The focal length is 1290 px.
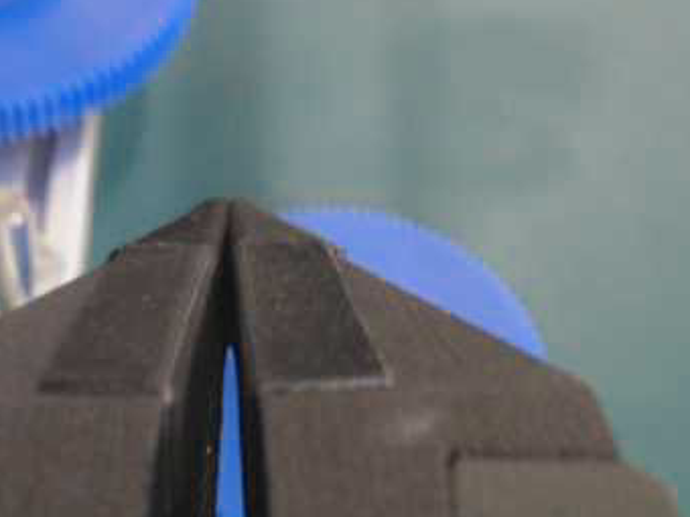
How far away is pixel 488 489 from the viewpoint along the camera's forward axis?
0.088m

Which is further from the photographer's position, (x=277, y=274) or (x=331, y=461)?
(x=277, y=274)

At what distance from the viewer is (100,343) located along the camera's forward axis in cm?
10.9

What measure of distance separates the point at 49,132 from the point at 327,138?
0.104 m

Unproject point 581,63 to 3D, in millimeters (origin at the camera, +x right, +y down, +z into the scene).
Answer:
(93, -77, 514)

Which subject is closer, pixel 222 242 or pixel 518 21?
pixel 222 242

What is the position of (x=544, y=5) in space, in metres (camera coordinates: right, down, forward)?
(0.082, -0.104, 0.532)

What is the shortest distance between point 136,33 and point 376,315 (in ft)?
1.065

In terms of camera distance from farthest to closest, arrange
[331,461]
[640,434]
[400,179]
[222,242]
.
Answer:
[400,179], [640,434], [222,242], [331,461]

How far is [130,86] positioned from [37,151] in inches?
1.50

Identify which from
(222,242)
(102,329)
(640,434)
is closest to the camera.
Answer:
(102,329)

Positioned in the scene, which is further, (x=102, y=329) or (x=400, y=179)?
(x=400, y=179)

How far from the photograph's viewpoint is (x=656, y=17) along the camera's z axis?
53.6 cm

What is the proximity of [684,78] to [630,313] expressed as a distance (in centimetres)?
12.1

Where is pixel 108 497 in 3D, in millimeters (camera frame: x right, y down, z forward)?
(-17, 17, 91)

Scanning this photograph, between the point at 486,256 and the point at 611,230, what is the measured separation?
0.161 ft

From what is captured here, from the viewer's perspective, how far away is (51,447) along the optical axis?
0.298 ft

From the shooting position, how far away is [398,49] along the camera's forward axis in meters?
0.506

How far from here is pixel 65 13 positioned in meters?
0.425

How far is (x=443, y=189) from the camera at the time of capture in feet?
1.530

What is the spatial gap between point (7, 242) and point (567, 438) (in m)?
0.272

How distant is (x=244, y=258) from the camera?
134 millimetres

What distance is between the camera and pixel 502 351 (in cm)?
10.6
